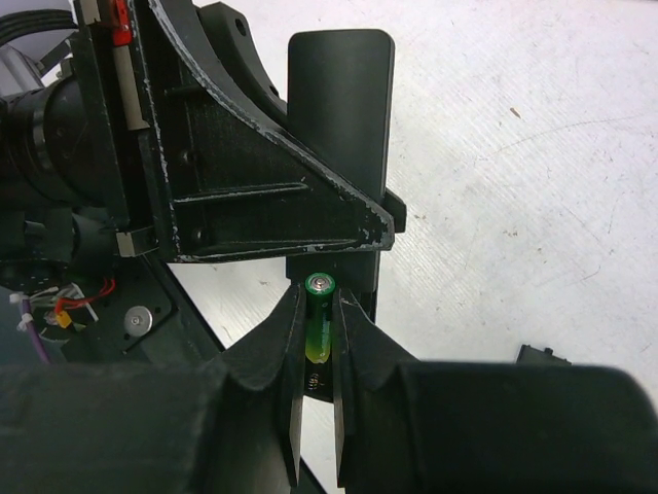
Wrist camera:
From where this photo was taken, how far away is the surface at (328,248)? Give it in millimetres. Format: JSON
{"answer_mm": 148}
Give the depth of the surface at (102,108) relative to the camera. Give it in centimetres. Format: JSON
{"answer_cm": 14}
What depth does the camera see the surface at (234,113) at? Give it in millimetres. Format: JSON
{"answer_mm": 138}
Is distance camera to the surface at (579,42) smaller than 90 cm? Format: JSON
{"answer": true}
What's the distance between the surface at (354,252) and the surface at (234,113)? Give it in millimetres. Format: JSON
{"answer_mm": 66}
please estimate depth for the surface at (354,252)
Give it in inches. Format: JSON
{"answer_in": 6}
